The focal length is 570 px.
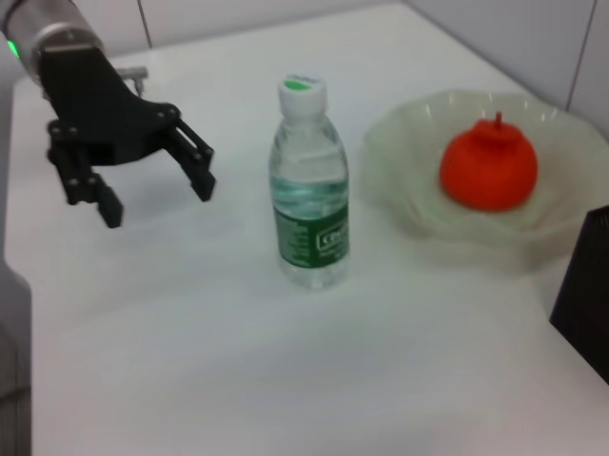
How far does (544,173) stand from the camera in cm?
56.0

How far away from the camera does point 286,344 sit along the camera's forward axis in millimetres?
442

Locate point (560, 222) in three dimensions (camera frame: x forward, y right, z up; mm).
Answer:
(517, 222, 6)

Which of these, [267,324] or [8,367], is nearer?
[267,324]

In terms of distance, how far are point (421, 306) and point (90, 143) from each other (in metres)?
0.276

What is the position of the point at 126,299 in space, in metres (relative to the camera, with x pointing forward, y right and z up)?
(0.488, -0.156, -0.059)

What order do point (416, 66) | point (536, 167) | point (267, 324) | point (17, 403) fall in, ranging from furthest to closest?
point (17, 403)
point (416, 66)
point (536, 167)
point (267, 324)

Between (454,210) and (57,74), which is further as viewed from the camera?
(454,210)

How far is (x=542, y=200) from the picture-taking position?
0.536 metres

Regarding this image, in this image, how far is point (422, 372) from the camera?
41.6cm

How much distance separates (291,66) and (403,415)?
0.543 metres

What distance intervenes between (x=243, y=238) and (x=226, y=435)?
196 millimetres

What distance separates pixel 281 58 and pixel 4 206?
498 millimetres

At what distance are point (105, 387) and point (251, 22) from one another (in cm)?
65.1

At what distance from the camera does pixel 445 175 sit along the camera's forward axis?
54.6 cm

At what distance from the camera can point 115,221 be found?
16.60 inches

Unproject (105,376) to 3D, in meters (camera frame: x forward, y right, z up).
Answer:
(0.431, -0.153, -0.110)

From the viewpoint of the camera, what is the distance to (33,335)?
46.5cm

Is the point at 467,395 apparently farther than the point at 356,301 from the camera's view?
No

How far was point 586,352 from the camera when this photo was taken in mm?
410

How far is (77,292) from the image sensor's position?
0.498 metres

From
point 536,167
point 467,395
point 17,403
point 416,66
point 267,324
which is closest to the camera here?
point 467,395

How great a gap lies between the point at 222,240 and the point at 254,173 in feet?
0.354
